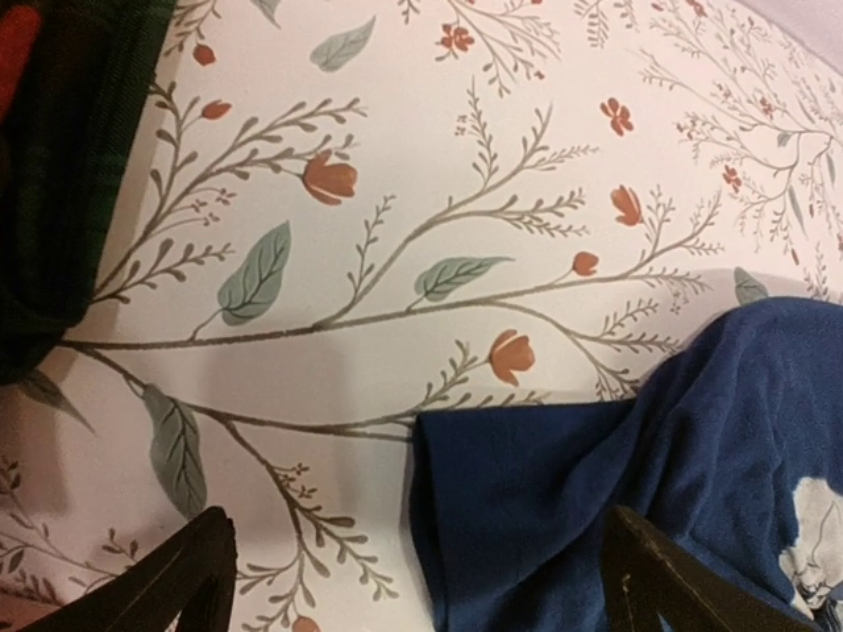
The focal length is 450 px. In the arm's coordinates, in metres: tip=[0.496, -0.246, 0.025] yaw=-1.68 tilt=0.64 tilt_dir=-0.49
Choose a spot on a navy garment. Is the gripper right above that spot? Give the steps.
Navy garment: pixel (733, 424)
Where the gripper would land: (396, 508)
Error right in the picture ≈ 0.128 m
Error up in the picture ≈ 0.014 m
Picture right, in the arm's axes = (cos(yaw), sin(yaw)) = (cos(-1.68), sin(-1.68)) = (-0.109, -0.994)
Picture up, in the arm's axes = (-sin(yaw), cos(yaw)) = (0.994, -0.109)
Move = error right * picture right + error up * picture up = 0.128 * (-0.109, -0.994) + 0.014 * (0.994, -0.109) = (0.000, -0.129) m
Target = tip + move = (0.496, -0.246) + (0.000, -0.129) = (0.496, -0.375) m
Distance to move = sqrt(0.000^2 + (-0.129)^2) = 0.129 m
Lined up (within 0.02 m)? 0.129 >= 0.02, so no
